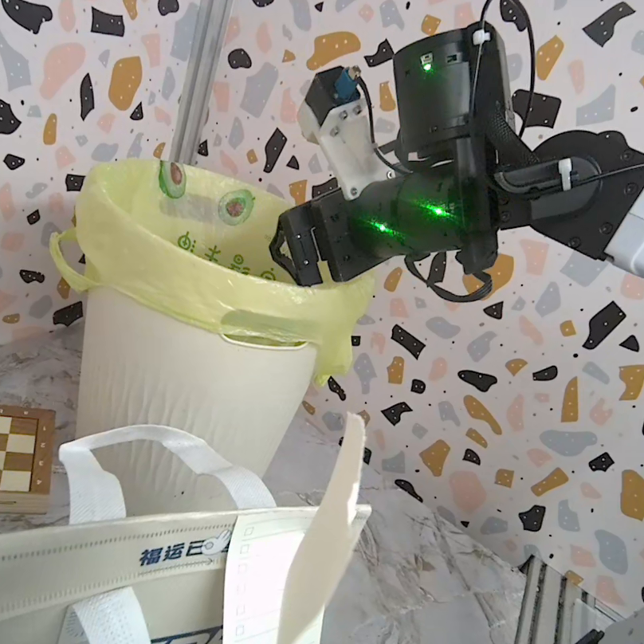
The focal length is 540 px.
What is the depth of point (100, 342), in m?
0.485
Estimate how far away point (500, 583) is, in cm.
68.8
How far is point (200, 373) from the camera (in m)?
0.451
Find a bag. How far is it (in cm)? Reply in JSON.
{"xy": [150, 255], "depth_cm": 40.7}
